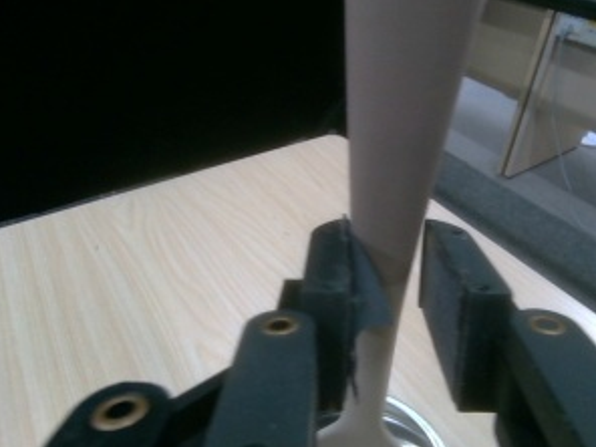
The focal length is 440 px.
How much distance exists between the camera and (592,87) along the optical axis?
154.9 cm

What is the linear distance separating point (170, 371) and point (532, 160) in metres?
2.13

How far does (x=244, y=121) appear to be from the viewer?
0.75 meters

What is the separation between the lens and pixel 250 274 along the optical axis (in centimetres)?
49.9

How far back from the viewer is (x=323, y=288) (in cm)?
7.5

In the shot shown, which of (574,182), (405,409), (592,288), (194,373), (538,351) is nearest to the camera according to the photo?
(538,351)

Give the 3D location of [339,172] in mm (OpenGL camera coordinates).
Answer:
(65, 79, -673)

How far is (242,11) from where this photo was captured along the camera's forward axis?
2.182ft

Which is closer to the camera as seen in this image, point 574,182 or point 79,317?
point 79,317

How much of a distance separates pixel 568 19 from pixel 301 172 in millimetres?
1489

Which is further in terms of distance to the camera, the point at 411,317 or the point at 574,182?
the point at 574,182

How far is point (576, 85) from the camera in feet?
5.26

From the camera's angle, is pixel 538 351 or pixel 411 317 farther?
pixel 411 317

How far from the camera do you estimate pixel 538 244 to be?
5.325 ft

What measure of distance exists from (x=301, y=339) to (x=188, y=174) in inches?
25.02

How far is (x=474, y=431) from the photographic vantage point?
34.2cm

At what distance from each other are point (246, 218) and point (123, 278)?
0.16 meters

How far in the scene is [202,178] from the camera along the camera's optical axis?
2.176 ft

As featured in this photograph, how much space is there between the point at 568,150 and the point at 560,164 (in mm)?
152

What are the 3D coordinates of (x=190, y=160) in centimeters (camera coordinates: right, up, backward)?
(-17.3, 10.3, -73.4)

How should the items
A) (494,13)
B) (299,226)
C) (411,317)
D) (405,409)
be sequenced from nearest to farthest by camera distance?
(405,409) → (411,317) → (299,226) → (494,13)

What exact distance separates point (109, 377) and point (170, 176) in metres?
0.39

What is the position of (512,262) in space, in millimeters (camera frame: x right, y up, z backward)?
(258, -48, -502)
